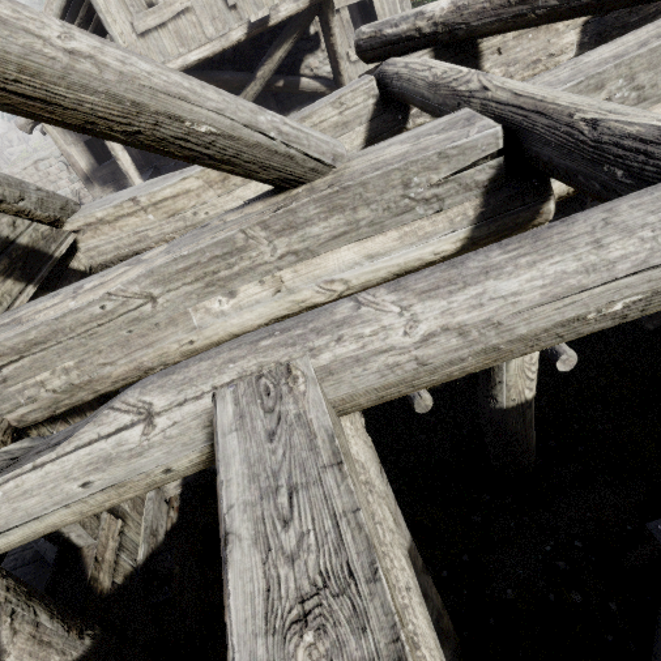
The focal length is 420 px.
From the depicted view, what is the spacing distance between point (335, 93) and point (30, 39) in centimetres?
376

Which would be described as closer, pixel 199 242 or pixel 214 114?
pixel 214 114

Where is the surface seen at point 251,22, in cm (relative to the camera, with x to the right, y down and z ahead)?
(-177, -687, 897)

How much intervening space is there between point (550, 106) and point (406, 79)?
79.8 inches

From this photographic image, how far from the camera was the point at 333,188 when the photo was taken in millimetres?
2658

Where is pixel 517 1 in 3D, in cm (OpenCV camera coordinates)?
(171, -302, 380)

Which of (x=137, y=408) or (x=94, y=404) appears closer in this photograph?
(x=137, y=408)

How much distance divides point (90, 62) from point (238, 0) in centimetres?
929

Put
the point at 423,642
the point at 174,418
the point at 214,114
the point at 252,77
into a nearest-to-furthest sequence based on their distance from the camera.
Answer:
the point at 423,642 < the point at 174,418 < the point at 214,114 < the point at 252,77

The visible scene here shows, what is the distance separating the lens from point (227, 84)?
1036cm

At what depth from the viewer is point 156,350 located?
3.04m

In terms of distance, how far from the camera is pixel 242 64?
1127 cm

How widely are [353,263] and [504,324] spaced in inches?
61.8

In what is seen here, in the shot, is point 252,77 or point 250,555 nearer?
point 250,555

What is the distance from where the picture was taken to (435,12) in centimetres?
433

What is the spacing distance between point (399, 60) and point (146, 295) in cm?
362

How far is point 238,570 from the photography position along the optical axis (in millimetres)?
1058

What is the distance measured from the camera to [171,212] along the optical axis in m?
5.04

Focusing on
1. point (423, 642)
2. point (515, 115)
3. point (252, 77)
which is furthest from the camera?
point (252, 77)

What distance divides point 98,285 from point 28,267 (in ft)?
5.55

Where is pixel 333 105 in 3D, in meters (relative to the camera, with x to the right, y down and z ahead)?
(0.03, -2.57, 4.66)

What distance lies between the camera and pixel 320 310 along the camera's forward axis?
1.61 metres

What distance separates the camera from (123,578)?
4227 millimetres
